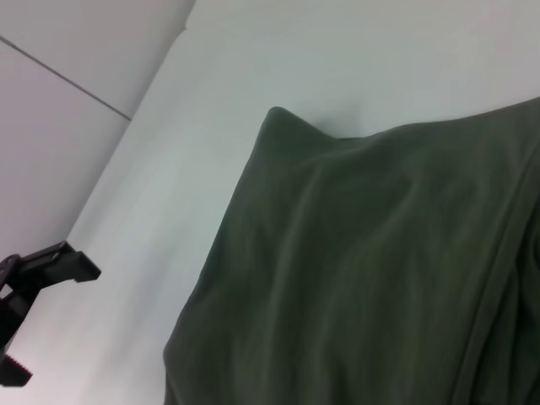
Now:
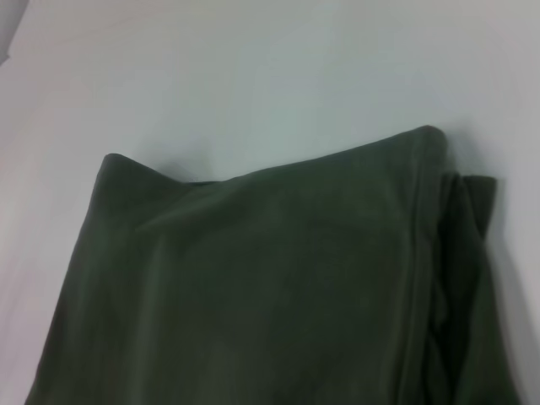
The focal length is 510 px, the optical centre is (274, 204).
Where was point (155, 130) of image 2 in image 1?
[311, 92]
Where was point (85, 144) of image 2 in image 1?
[249, 104]
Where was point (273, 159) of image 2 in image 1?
[418, 117]
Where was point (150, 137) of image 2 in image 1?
[306, 98]
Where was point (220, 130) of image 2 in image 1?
[371, 92]
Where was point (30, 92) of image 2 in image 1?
[204, 59]
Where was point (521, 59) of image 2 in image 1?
out of view
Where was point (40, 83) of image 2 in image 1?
[213, 52]
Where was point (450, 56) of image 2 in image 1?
out of view
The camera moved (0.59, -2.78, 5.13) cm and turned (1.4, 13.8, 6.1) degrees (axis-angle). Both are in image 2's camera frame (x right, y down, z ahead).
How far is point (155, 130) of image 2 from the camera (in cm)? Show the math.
In image 1: (311, 92)
Lens distortion: small
With the camera's turn undone = (311, 92) rotated by (-1.4, -13.8, -6.1) degrees = (176, 107)
Parallax in y = 107 - 130 = -23 px
Pixels from centre = 107 - 204 = -97 px
Depth = (focal length * move down - pixels from centre * move ahead) / parallax = (510 * (-2.78) - (-97) * 5.13) / (-23) = (-1417.8 - (-497.61)) / (-23) = -920.19 / (-23) = 40.0 cm
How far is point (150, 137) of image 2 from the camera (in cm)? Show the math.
In image 1: (306, 98)
Lens distortion: small
With the camera's turn undone = (306, 98) rotated by (-1.4, -13.8, -6.1) degrees = (171, 113)
Parallax in y = 113 - 137 = -24 px
Pixels from centre = 113 - 204 = -91 px
Depth = (focal length * move down - pixels from centre * move ahead) / parallax = (510 * (-2.78) - (-91) * 5.13) / (-24) = (-1417.8 - (-466.83)) / (-24) = -950.97 / (-24) = 39.6 cm
